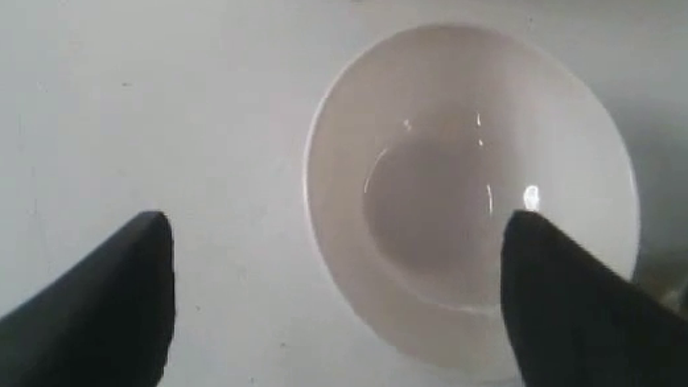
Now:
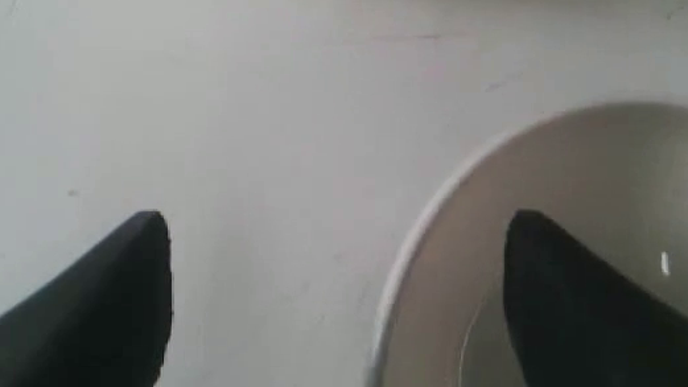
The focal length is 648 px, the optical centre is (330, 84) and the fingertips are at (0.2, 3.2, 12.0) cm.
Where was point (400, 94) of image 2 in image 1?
[336, 36]
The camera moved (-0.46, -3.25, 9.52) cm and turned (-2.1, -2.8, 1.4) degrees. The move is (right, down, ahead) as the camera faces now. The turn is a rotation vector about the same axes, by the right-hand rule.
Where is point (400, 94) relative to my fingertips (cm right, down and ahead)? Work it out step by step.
In image 1: (336, 36)
Lens distortion: small
Corrected for the turn = (336, 36) rotated by (2.1, 2.8, -1.4) degrees = (366, 11)
Parallax in y = 11 - 94 = -83 px
Pixels from centre = 11 - 84 = -73 px
Depth = (focal length · move down - pixels from centre · move ahead) / parallax = (648 · (-3.25) - (-73) · 9.52) / (-83) = (-2106 - (-694.96)) / (-83) = -1411.04 / (-83) = 17.0 cm
Right of the camera = (x - centre x) · depth / focal length = (400 - 330) · 17.0 / 648 = 1.8 cm
Down from the camera = (y - centre y) · depth / focal length = (94 - 84) · 17.0 / 648 = 0.3 cm
Offset = (right, down, depth) - fingertips = (1.8, 0.3, 17.0) - (0.2, 3.2, 12.0) = (1.6, -2.9, 5.0) cm
Would the fingertips close on that exact spot? no
